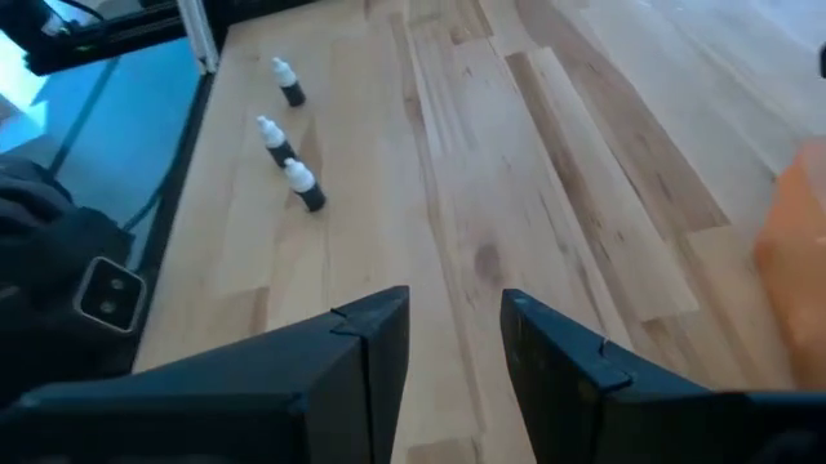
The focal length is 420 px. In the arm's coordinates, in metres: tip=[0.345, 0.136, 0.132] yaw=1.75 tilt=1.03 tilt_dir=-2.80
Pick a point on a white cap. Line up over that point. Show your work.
White cap: at (300, 175)
Where the gripper would land: (510, 430)
Gap right in the picture ≈ -0.129 m
Gap up in the picture ≈ 0.170 m
Picture right, in the arm's axes = (cos(yaw), sin(yaw)) = (cos(1.75), sin(1.75)) = (-0.178, 0.984)
Picture up, in the arm's axes = (-sin(yaw), cos(yaw)) = (-0.984, -0.178)
Move = gap right · picture right + gap up · picture up = -0.129 · (-0.178, 0.984) + 0.170 · (-0.984, -0.178) = (-0.144, -0.157) m
Goal = tip + move = (0.345, 0.136) + (-0.144, -0.157) = (0.201, -0.021) m
Distance to move = √((-0.144)² + (-0.157)²) = 0.213 m
Lined up to begin with (within 0.02 m)? 0.213 ≥ 0.02, so no
